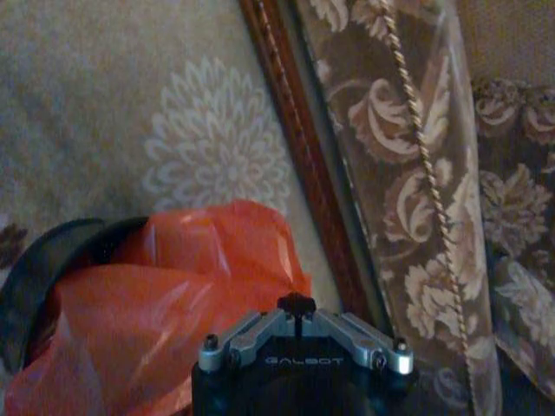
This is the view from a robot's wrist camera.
how far apart the spot at pixel column 115, row 180 and the spot at pixel column 421, row 197
Answer in m. Answer in a sentence.
The spot at pixel column 115, row 180 and the spot at pixel column 421, row 197 are 0.605 m apart.
Give an estimate of the distance between the spot at pixel column 459, row 194 and the spot at pixel column 515, row 78. Answer in m. Answer in a sentence.
Taking depth into account, the spot at pixel column 459, row 194 and the spot at pixel column 515, row 78 are 0.798 m apart.
Tell me which of the spot at pixel column 489, row 19 and the spot at pixel column 430, row 220 is more distant from the lens. Answer in a sentence.
Of the spot at pixel column 489, row 19 and the spot at pixel column 430, row 220, the one with the larger depth is the spot at pixel column 489, row 19.
Range to the spot at pixel column 459, row 194? Answer in m. Answer in a sentence.
The image puts the spot at pixel column 459, row 194 at a depth of 0.592 m.
